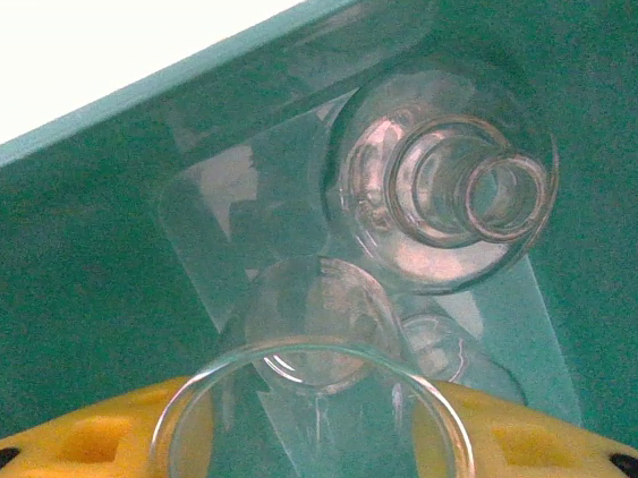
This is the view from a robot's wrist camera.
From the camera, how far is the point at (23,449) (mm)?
62 millimetres

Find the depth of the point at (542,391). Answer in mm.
218 millimetres

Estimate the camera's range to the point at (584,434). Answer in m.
0.069 metres

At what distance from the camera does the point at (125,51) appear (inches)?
6.9 inches

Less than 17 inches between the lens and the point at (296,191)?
yep

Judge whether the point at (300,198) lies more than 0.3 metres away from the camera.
nope

